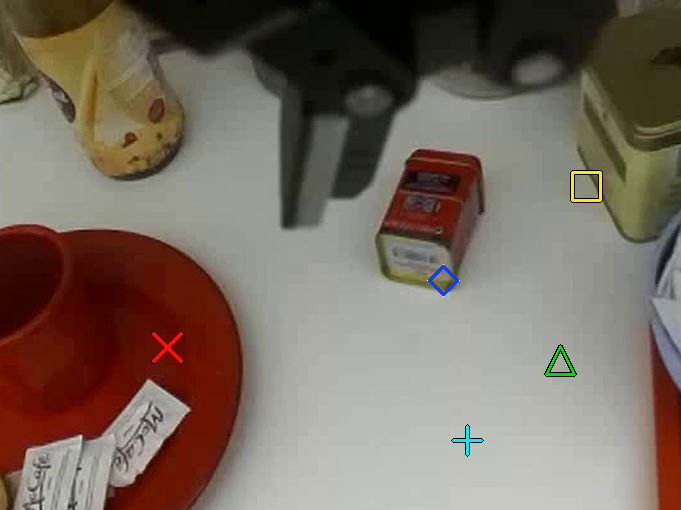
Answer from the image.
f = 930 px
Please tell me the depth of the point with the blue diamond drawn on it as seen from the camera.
around 56.5cm
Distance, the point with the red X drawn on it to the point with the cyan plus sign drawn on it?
around 18.9cm
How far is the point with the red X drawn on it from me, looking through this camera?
around 57.2cm
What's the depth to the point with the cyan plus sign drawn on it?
around 51.2cm
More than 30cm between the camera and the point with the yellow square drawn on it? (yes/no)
yes
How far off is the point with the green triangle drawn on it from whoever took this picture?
around 53.3cm
